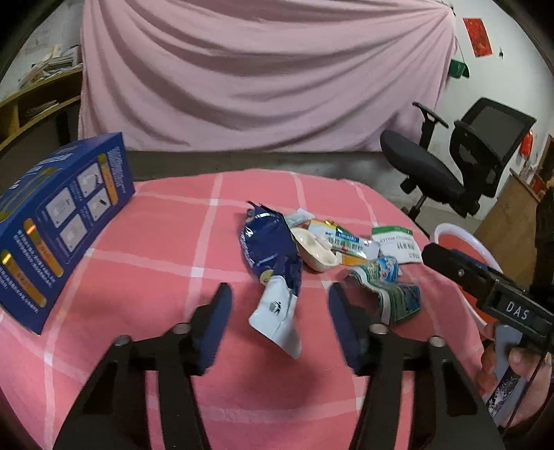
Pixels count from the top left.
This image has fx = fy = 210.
Has the point at column 224, row 299 got more than 58mm of space between it and the camera?
(A) No
(B) Yes
=> (B)
depth of the point at column 355, row 274
(A) 165mm
(B) 528mm
(C) 92mm
(D) 295mm
=> (A)
How far into the scene is the point at column 169, row 344, counting from the camera?
(A) 63mm
(B) 30mm
=> (A)
How far is the point at column 212, row 267 from where the picture was taken?
(A) 157mm
(B) 300mm
=> (A)
Is the point at column 310, row 376 or the point at column 181, row 301 the nearer one?
(A) the point at column 181, row 301
(B) the point at column 310, row 376
=> (B)
Can you estimate how far the point at column 355, row 274 is from the point at column 169, row 344?
(A) 95mm
(B) 223mm
(C) 145mm
=> (C)
What's the depth of the point at column 113, row 185 in this frame?
(A) 313mm
(B) 78mm
(C) 156mm
=> (C)
